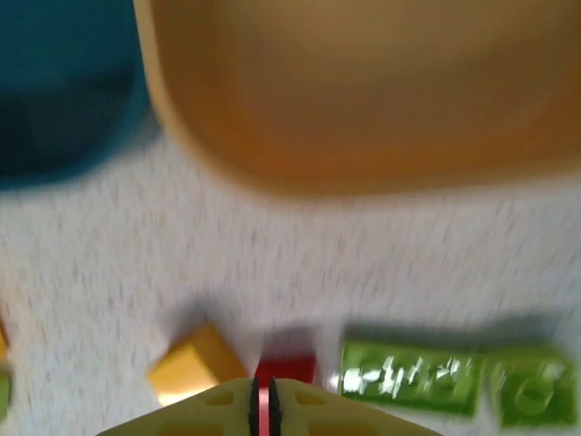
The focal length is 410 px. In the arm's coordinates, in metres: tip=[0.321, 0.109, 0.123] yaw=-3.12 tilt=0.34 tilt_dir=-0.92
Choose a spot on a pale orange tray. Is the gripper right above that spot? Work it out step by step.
Pale orange tray: pixel (361, 85)
Going straight down, the gripper lands at: (309, 272)
Error right in the picture ≈ 0.022 m
Error up in the picture ≈ 0.088 m
Picture right, in the arm's axes = (cos(yaw), sin(yaw)) = (cos(-3.12), sin(-3.12)) = (-1.000, -0.022)
Picture up, in the arm's axes = (-sin(yaw), cos(yaw)) = (0.022, -1.000)
Move = error right × picture right + error up × picture up = 0.022 × (-1.000, -0.022) + 0.088 × (0.022, -1.000) = (-0.020, -0.088) m
Target = tip + move = (0.321, 0.109) + (-0.020, -0.088) = (0.301, 0.021) m
Distance to move = √((-0.020)² + (-0.088)²) = 0.090 m
Lined up (within 0.02 m)? 0.090 ≥ 0.02, so no
